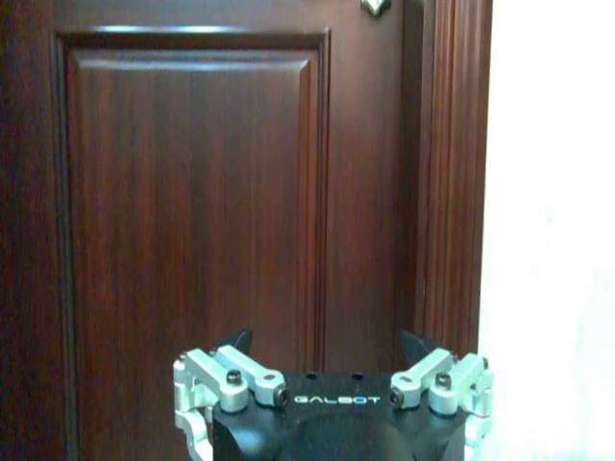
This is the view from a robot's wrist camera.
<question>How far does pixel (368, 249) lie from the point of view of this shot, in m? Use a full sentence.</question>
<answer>From the viewpoint of this photo, pixel (368, 249) is 0.515 m away.</answer>
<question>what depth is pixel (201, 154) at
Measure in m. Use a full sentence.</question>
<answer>Pixel (201, 154) appears at a camera distance of 0.513 m.</answer>
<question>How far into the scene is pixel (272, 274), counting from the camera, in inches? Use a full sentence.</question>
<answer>The camera is separated from pixel (272, 274) by 20.6 in.</answer>
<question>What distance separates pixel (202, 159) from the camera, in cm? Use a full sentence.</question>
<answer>From the lens, pixel (202, 159) is about 51.3 cm away.</answer>
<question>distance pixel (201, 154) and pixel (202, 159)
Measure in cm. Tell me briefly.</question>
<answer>Straight-line distance, pixel (201, 154) to pixel (202, 159): 0.7 cm.</answer>
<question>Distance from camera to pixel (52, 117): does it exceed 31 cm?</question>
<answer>Yes.</answer>
